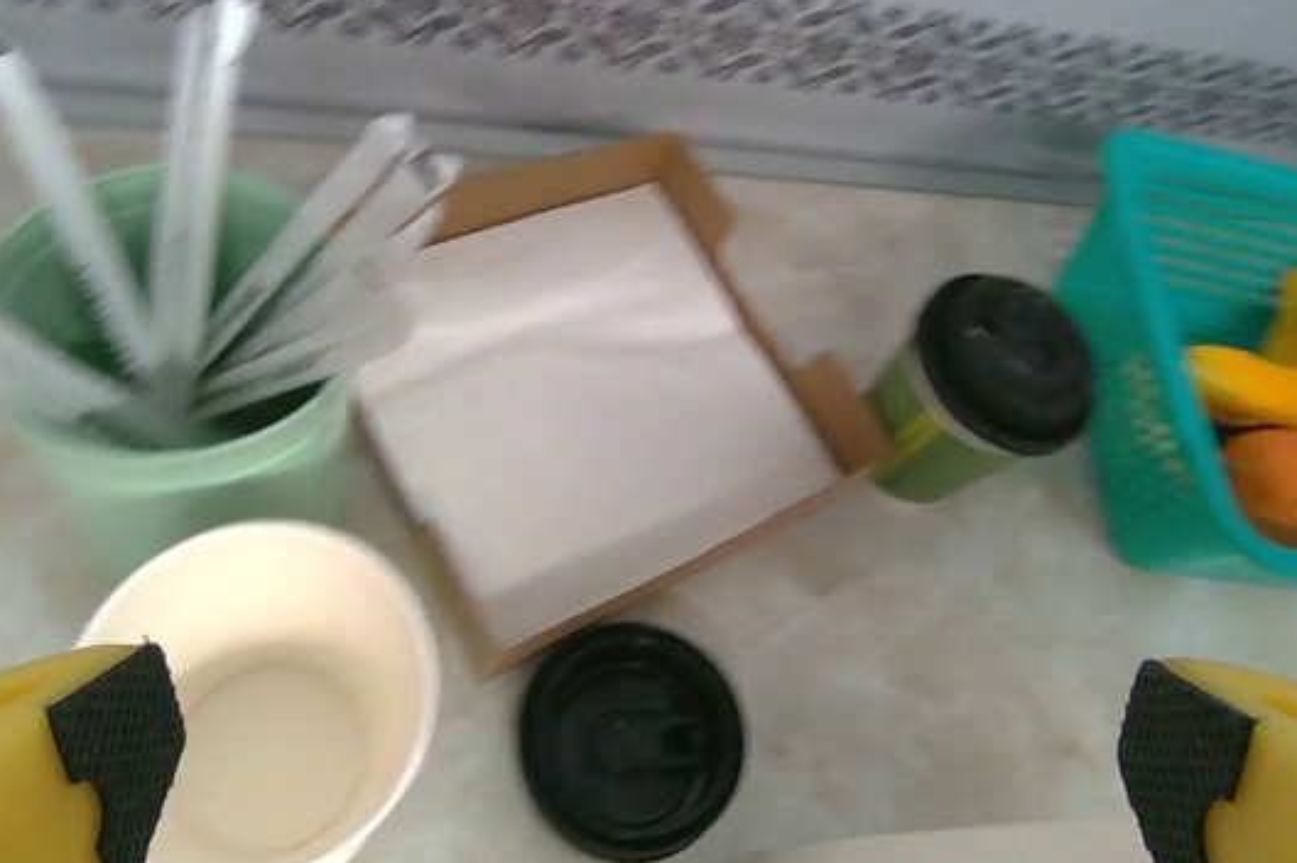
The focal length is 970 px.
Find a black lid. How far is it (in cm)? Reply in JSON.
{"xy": [628, 722], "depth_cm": 38.9}
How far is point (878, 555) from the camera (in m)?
0.487
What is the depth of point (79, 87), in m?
0.511
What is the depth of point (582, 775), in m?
0.371
